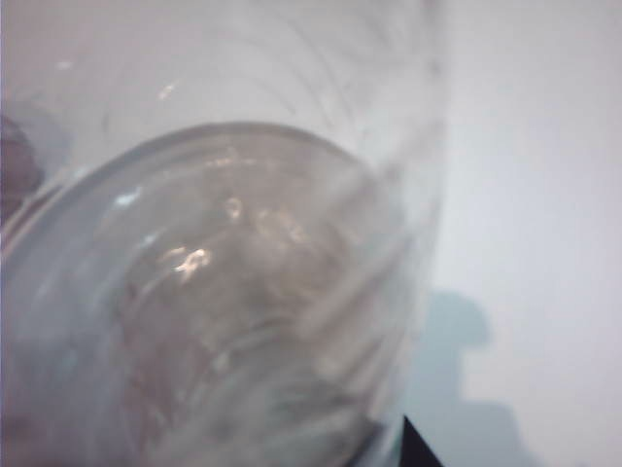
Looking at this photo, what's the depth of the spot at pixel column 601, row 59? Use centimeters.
about 27.0 centimeters
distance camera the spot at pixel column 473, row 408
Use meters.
about 0.212 meters
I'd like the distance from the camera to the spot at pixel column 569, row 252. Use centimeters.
about 23.3 centimeters
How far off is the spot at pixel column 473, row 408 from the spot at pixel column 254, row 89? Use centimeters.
about 29.9 centimeters
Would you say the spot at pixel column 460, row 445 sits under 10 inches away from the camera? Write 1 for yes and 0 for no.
1
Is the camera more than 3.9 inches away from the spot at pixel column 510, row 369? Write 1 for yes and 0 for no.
1
